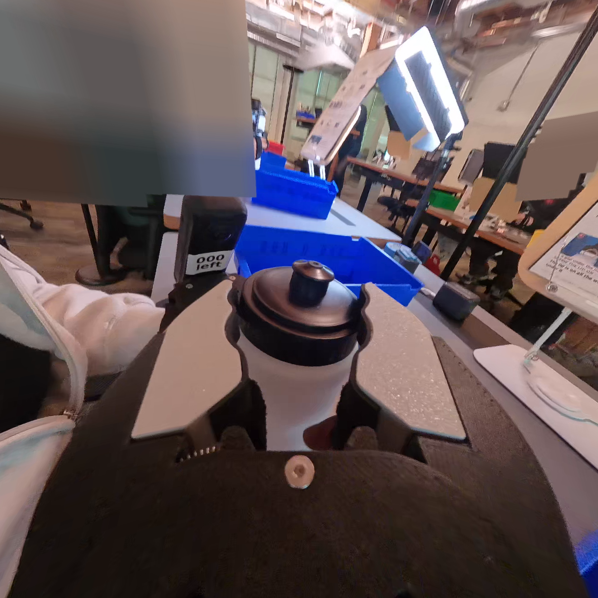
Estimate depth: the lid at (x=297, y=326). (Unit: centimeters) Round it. 11 cm
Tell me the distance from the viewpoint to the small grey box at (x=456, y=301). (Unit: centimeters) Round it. 56 cm
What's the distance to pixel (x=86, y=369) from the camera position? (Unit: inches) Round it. 7 in
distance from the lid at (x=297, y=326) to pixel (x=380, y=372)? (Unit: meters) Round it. 0.04 m
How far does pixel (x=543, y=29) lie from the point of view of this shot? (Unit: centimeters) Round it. 336 cm
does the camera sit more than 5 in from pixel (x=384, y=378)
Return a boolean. False
